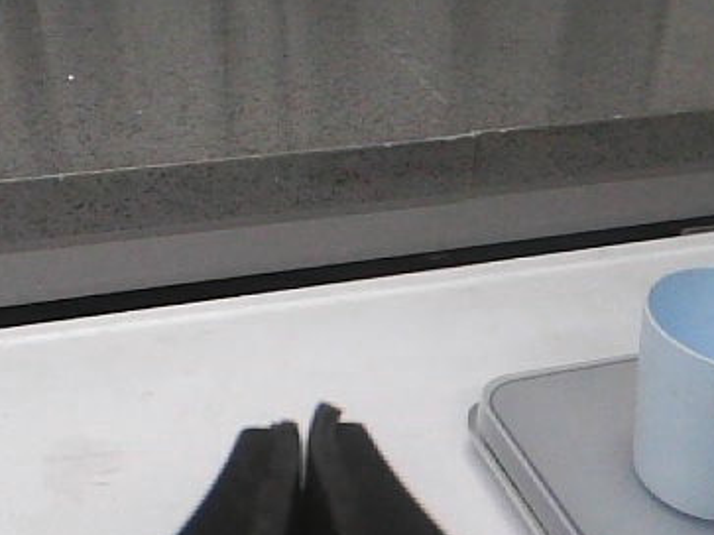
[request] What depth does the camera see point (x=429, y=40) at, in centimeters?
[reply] Around 74.3 cm
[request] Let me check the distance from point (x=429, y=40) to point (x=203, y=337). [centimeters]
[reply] Around 31.9 cm
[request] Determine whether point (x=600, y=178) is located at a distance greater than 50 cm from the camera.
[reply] Yes
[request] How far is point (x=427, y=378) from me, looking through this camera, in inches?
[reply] Around 21.0 in
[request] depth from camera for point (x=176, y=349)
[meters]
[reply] Around 0.547 m
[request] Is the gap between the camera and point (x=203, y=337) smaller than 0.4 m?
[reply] No
